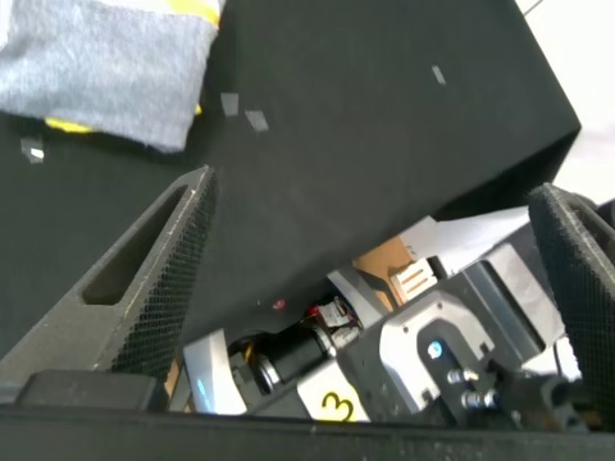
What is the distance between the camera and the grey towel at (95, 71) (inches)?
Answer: 14.5
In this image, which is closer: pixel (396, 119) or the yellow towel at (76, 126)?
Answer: yellow towel at (76, 126)
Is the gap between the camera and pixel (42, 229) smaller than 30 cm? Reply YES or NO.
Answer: NO
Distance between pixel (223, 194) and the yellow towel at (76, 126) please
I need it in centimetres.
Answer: 15.4
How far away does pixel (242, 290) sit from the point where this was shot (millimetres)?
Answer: 449
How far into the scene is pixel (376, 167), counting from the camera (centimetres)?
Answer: 55.5
